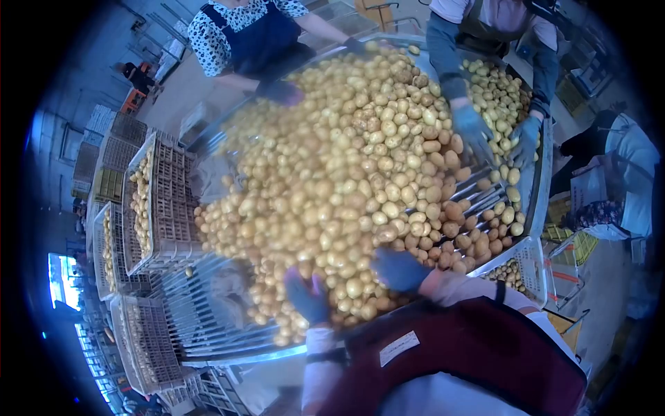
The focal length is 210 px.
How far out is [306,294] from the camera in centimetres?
50.5

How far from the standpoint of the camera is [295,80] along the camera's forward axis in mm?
673

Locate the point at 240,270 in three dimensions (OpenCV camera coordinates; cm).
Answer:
(-34.0, 19.0, 62.3)

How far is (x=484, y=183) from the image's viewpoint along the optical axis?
20.10 inches

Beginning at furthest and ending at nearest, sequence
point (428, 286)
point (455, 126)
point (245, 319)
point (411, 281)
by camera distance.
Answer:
point (245, 319) → point (455, 126) → point (411, 281) → point (428, 286)

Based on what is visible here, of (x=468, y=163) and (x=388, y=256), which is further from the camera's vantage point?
(x=468, y=163)

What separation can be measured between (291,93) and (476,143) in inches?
25.08

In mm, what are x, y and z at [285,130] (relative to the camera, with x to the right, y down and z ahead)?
(-195, -273, 652)

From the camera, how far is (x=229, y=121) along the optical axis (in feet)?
2.460

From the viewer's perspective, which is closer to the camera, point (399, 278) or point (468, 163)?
point (399, 278)

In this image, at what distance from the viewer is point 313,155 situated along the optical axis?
58.8 centimetres

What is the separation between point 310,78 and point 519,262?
123.8 cm

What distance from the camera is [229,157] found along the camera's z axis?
67.4 cm

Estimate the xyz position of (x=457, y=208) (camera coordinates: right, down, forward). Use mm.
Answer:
(282, -11, 477)

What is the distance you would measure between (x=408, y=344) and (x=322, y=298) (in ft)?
1.010

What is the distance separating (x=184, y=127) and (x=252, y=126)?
3.986ft

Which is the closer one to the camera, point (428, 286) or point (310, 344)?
point (428, 286)

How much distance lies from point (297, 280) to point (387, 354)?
0.318 metres

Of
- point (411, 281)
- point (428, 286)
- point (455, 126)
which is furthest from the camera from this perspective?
point (455, 126)

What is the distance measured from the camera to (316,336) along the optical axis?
17.17 inches

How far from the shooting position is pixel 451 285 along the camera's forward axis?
0.351 m

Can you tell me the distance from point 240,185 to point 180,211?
0.290m

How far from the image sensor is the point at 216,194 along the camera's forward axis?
662 mm
